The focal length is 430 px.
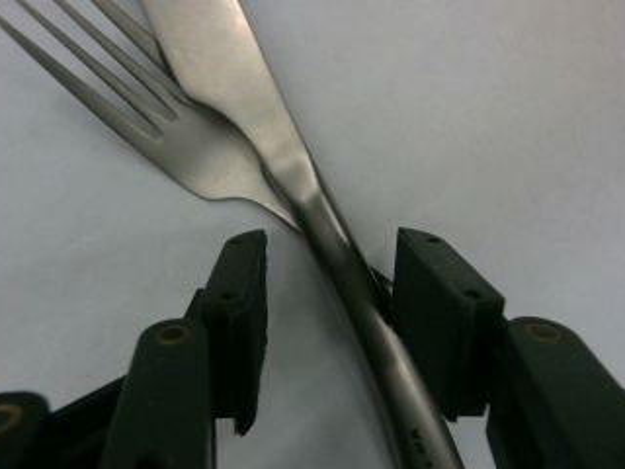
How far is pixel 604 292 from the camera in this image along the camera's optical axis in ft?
0.425

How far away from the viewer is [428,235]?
3.62 inches

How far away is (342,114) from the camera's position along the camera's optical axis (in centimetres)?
11.4

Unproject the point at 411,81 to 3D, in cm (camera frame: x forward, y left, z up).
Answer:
(11.6, -2.7, 4.2)

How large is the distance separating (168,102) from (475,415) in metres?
0.093

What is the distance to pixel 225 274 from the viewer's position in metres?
0.076

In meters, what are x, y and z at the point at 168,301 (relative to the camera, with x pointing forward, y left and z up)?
(0.109, 0.038, -0.018)

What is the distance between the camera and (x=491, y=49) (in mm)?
119

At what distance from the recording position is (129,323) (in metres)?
0.108

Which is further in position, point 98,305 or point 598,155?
point 598,155

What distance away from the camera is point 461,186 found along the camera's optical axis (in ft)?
0.395

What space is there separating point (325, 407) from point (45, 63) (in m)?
0.111

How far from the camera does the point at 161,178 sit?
0.107 m

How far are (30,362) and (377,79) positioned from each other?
117mm

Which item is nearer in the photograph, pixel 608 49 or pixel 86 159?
pixel 86 159

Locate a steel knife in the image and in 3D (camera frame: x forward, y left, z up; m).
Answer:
(274, 126), at (0.100, 0.009, 0.026)

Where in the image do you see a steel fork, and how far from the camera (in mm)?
(166, 137), 103 mm

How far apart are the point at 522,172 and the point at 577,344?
0.233 feet
